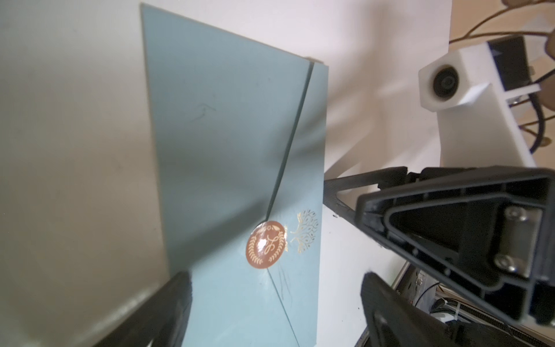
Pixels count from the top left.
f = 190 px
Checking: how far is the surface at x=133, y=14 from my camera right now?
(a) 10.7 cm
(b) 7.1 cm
b

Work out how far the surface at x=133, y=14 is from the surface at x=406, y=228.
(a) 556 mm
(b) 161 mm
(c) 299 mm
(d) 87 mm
b

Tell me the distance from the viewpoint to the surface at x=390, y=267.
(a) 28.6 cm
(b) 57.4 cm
a

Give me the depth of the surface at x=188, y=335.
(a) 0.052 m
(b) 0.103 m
b

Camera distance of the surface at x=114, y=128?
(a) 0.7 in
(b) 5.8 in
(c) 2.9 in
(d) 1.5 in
c

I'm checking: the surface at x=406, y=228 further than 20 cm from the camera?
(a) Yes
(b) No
b

